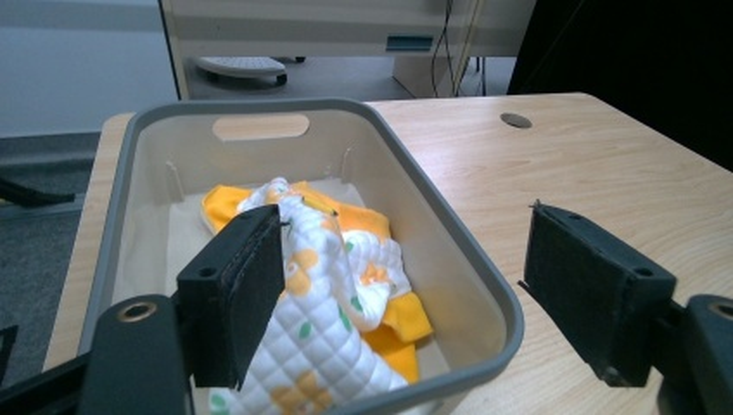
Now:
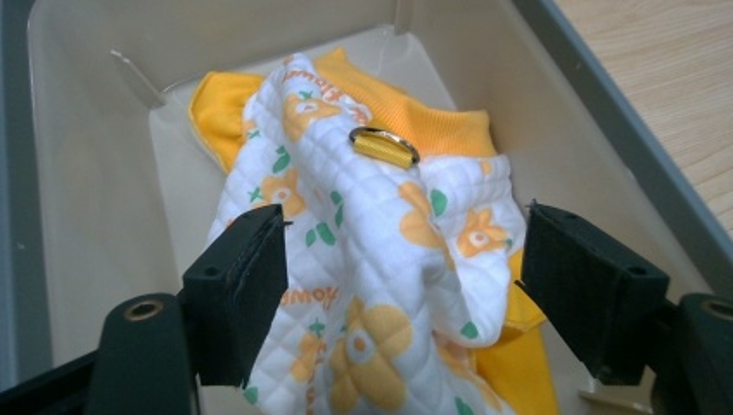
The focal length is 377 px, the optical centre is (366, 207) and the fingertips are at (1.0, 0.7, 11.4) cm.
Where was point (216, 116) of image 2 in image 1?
[219, 208]
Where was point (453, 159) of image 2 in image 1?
[362, 231]
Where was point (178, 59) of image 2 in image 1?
[202, 175]
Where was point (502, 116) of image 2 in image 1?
[398, 225]
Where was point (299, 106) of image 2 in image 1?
[276, 192]
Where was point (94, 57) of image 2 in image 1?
[158, 163]
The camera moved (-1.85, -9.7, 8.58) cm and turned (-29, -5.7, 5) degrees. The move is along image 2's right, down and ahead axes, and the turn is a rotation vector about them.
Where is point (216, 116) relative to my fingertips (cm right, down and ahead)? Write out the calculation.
In image 1: (219, 208)
Lens distortion: small
With the camera's turn undone = (219, 208) rotated by (29, 5.7, -5) degrees = (237, 17)
Shift in y = 17 - 116 = -99 px
Pixels from centre = 17 - 207 = -190 px
Depth = (focal length * move down - pixels from centre * move ahead) / shift = (377 * (-9.7) - (-190) * 8.58) / (-99) = (-3656.9 - (-1630.2)) / (-99) = -2026.7 / (-99) = 20.5 cm
Right of the camera = (x - centre x) * depth / focal length = (216 - 366) * 20.5 / 377 = -8.2 cm
Down from the camera = (y - centre y) * depth / focal length = (116 - 207) * 20.5 / 377 = -4.9 cm
From the fingertips = (right, down, depth) - fingertips = (-8.2, -4.9, 20.5) - (1.0, 0.7, 11.4) = (-9.2, -5.6, 9.1) cm
Between the fingers? no
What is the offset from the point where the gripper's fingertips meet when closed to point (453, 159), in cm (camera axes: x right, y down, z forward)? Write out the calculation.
In image 1: (362, 231)
Lens distortion: small
With the camera's turn undone = (362, 231) rotated by (29, 5.7, -5) degrees = (395, 27)
Shift in y = 27 - 159 = -132 px
Pixels from centre = 27 - 207 = -180 px
Depth = (focal length * move down - pixels from centre * move ahead) / shift = (377 * (-9.7) - (-180) * 8.58) / (-132) = (-3656.9 - (-1544.4)) / (-132) = -2112.5 / (-132) = 16.0 cm
Right of the camera = (x - centre x) * depth / focal length = (453 - 366) * 16.0 / 377 = 3.7 cm
Down from the camera = (y - centre y) * depth / focal length = (159 - 207) * 16.0 / 377 = -2.0 cm
From the fingertips = (right, down, depth) - fingertips = (3.7, -2.0, 16.0) - (1.0, 0.7, 11.4) = (2.7, -2.7, 4.6) cm
Between the fingers? no
